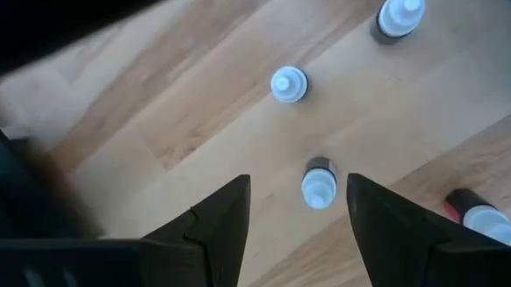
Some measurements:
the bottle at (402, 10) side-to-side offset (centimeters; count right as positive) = 5
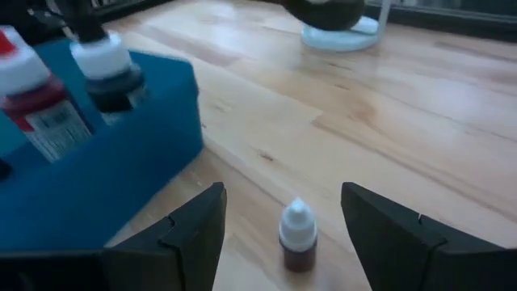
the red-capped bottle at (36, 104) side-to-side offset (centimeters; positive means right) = -13
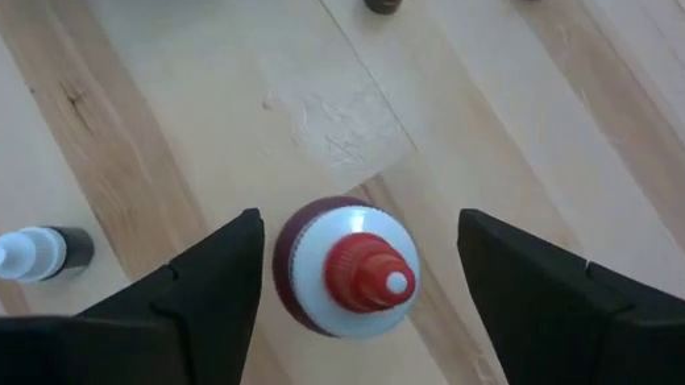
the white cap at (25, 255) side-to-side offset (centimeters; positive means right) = -10
